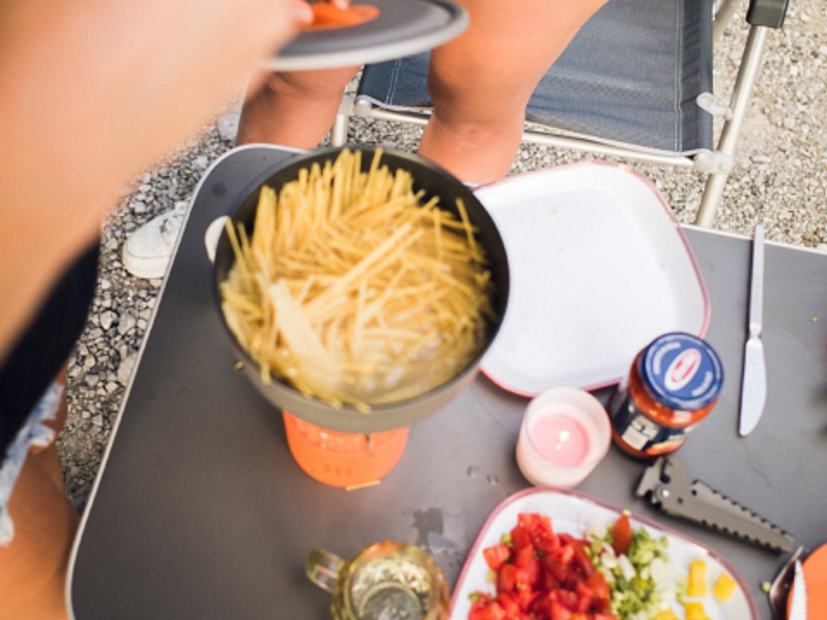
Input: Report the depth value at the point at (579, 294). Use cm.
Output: About 83.2 centimeters.
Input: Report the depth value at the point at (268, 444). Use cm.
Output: About 75.0 centimeters.
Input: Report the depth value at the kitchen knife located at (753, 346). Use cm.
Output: About 79.2 centimeters.
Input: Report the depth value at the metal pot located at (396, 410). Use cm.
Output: About 51.4 centimeters.
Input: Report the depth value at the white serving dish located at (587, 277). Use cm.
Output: About 84.5 centimeters.
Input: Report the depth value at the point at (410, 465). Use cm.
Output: About 74.3 centimeters.
